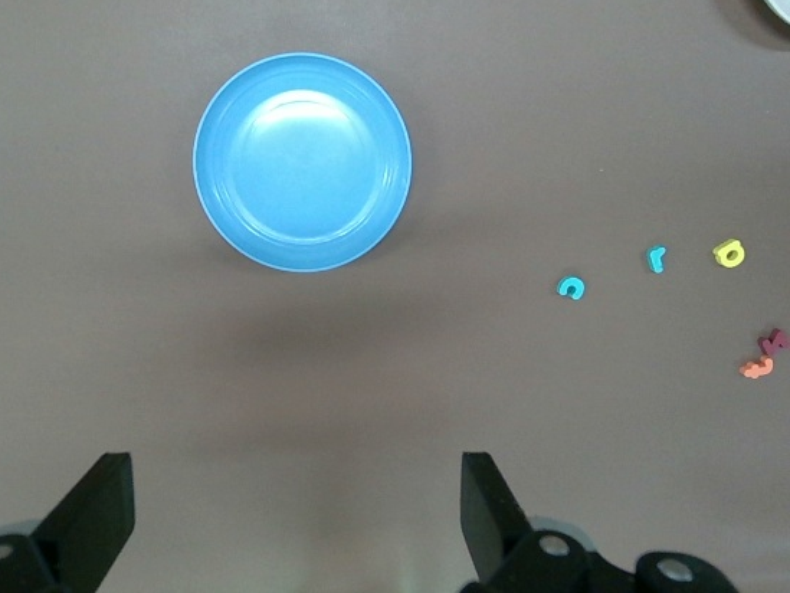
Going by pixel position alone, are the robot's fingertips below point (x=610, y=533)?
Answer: No.
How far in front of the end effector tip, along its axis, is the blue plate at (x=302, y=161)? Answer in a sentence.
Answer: Looking down the gripper's axis, the fingertips are behind the blue plate by 0.370 meters.
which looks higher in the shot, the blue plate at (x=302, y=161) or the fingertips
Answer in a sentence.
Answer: The blue plate at (x=302, y=161) is higher in the shot.
